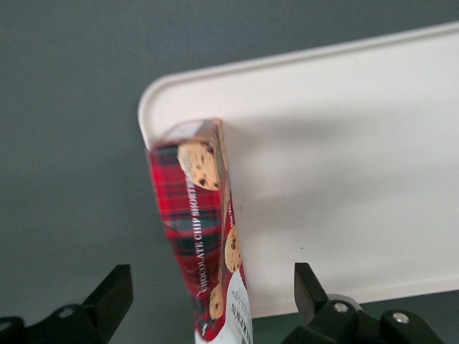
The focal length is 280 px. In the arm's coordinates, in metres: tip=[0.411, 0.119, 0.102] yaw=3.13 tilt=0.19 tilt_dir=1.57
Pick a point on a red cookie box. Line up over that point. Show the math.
Red cookie box: at (204, 229)
Going straight down, the gripper lands at: (211, 264)
Error right in the image ≈ 0.000 m
Error up in the image ≈ 0.034 m
Image right, in the arm's axes = (cos(yaw), sin(yaw)) = (cos(3.13), sin(3.13)) = (-1.000, 0.012)
Image up, in the arm's axes = (-sin(yaw), cos(yaw)) = (-0.012, -1.000)
Move = error right × image right + error up × image up = 0.000 × (-1.000, 0.012) + 0.034 × (-0.012, -1.000) = (0.000, -0.034) m
New position = tip + move = (0.411, 0.119) + (0.000, -0.034) = (0.411, 0.085) m
Distance to move = √(0.000² + (-0.034)²) = 0.034 m
Already lined up (within 0.02 m)? 0.034 ≥ 0.02, so no
